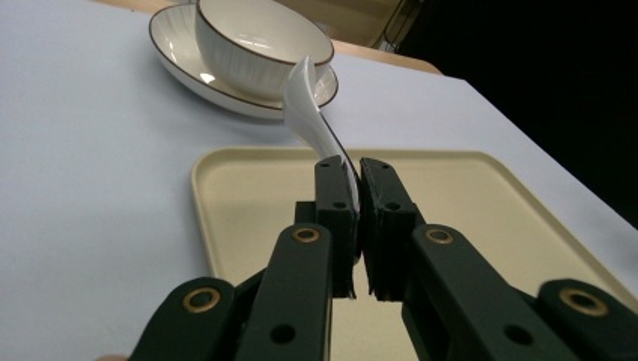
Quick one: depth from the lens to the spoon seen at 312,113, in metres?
0.142m
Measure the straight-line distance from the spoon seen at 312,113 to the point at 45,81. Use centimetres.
21.0cm
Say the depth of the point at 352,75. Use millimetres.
446mm
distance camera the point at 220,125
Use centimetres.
26.8cm
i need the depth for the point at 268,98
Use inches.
10.3in
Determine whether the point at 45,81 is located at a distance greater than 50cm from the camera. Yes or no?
no
